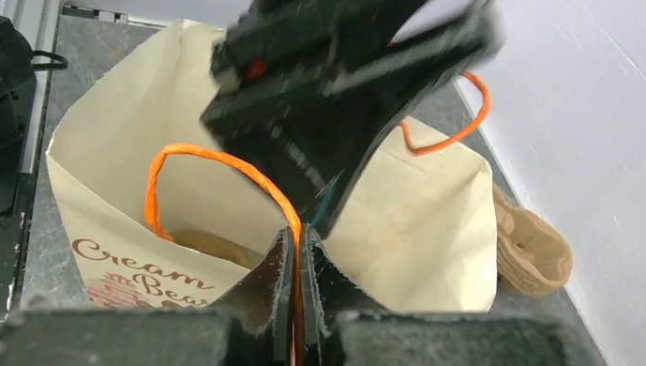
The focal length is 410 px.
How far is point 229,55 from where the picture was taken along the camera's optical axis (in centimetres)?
14.6

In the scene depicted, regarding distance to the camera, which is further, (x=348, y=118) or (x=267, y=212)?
(x=267, y=212)

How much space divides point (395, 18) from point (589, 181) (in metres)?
0.63

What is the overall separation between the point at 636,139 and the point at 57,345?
72.0 centimetres

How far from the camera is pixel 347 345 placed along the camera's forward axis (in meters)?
0.03

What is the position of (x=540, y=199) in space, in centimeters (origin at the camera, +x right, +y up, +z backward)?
(36.7, -2.8, -70.3)

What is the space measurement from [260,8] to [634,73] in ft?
2.10

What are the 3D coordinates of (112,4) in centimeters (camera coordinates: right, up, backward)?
(-34.1, 28.9, -63.9)

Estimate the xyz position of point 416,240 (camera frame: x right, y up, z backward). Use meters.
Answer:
(0.071, -0.044, -0.311)

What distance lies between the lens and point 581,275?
2.099ft

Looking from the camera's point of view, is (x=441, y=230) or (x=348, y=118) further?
(x=441, y=230)

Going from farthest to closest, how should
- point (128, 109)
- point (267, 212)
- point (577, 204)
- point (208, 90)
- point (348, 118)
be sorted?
point (577, 204)
point (267, 212)
point (208, 90)
point (128, 109)
point (348, 118)

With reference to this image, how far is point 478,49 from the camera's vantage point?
0.12 metres

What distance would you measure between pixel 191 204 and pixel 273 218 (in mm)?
77

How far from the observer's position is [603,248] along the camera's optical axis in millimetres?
614

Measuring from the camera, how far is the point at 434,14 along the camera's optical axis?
83.0 cm

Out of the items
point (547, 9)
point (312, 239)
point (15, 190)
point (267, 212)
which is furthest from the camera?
point (547, 9)

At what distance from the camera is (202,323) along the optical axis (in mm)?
33

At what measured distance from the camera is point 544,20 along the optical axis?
2.324ft

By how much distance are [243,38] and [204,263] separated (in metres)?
0.10

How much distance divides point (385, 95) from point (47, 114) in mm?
475

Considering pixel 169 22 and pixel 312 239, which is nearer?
pixel 312 239

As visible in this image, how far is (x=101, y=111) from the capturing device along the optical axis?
0.20 meters
